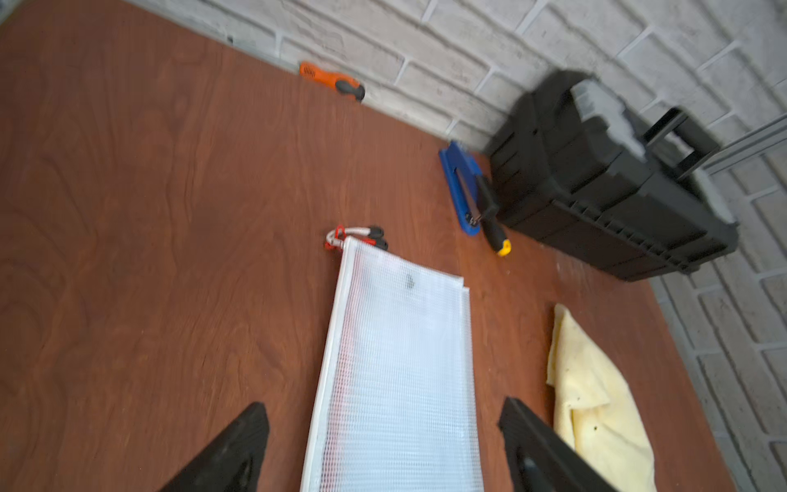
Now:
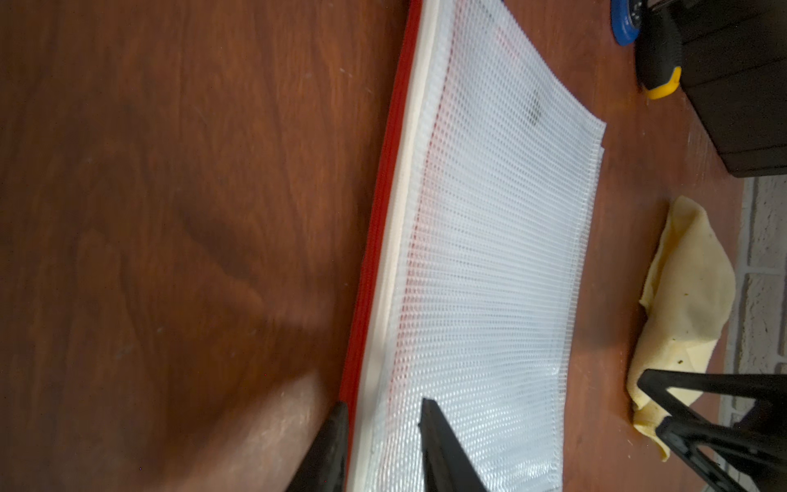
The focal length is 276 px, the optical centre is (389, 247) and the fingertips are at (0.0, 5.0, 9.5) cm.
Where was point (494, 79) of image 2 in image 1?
[381, 277]
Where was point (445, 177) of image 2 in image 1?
[358, 326]
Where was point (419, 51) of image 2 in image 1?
[338, 285]
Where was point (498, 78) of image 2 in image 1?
[384, 276]
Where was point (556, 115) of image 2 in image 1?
[425, 280]
